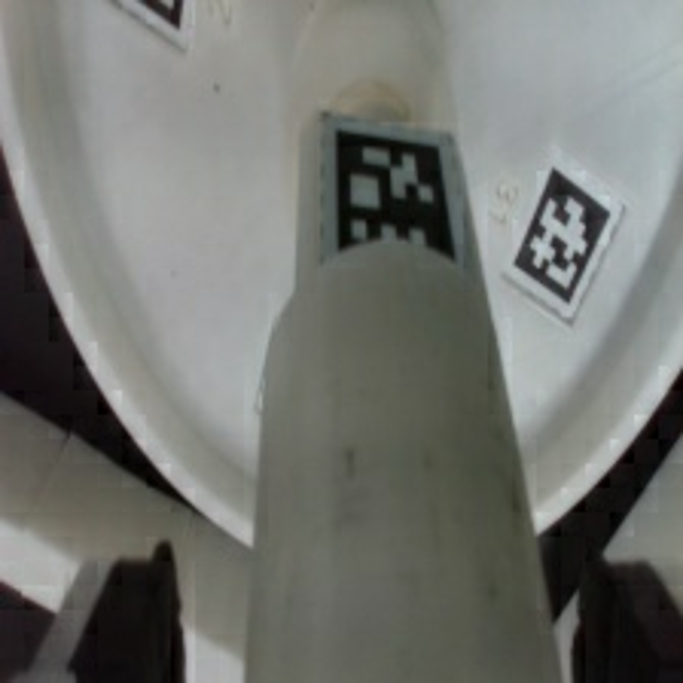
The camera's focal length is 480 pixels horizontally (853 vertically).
[request] At what distance from the camera does pixel x=114, y=47 appear (metres)?
[reply] 0.135 meters
[request] Find a disc and give the pixel.
[reply] x=169, y=245
[request] Out of pixel x=105, y=471 and pixel x=559, y=190, which one is the farther away?
[reply] pixel x=105, y=471
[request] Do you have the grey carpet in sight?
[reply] no
